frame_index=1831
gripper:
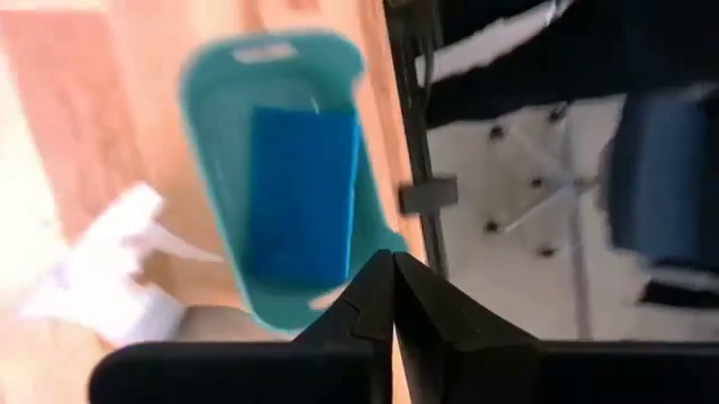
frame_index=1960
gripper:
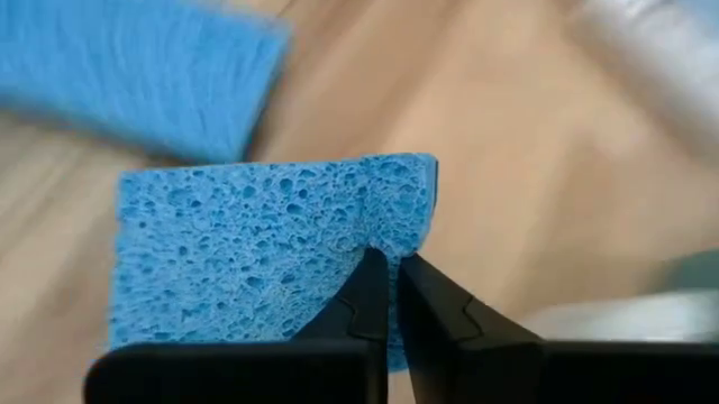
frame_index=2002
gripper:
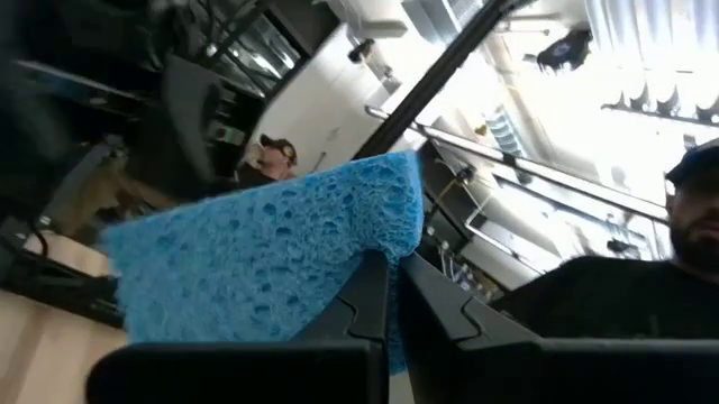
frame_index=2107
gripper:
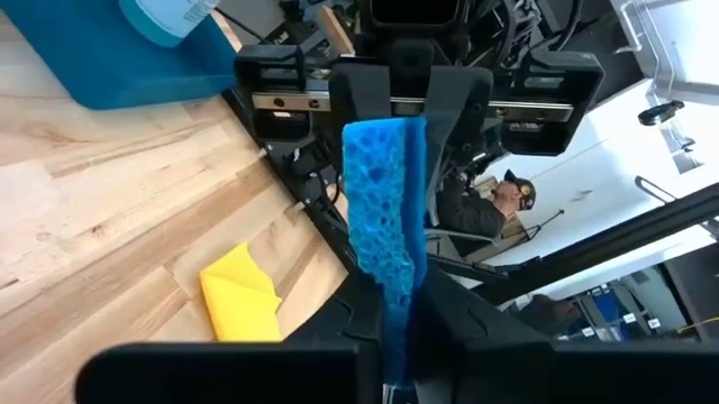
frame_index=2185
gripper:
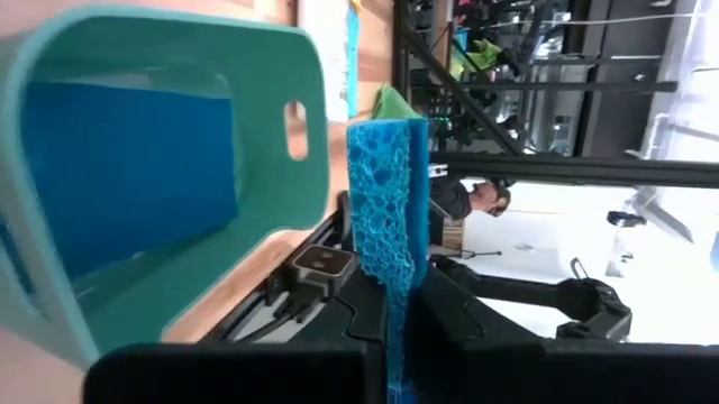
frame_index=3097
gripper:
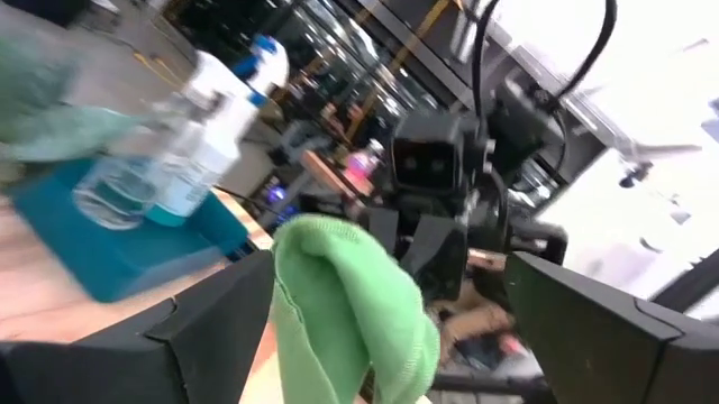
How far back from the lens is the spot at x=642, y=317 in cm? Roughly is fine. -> Roughly 7 cm.
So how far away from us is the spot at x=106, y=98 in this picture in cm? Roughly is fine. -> Around 260 cm.
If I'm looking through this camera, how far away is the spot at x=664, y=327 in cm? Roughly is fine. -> Its depth is about 6 cm.
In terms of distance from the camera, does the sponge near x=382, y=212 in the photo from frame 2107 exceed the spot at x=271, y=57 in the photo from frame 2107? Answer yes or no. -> no
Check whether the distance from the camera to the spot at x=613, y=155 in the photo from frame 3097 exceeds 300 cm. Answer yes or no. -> yes
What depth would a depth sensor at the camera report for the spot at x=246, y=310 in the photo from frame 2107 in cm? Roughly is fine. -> Looks like 40 cm.
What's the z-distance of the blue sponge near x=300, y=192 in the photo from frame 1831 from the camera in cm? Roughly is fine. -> The depth is 23 cm.
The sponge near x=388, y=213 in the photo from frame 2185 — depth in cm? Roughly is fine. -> The sponge near x=388, y=213 in the photo from frame 2185 sits about 8 cm away.
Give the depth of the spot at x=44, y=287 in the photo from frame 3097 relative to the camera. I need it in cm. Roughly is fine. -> It's about 36 cm away.
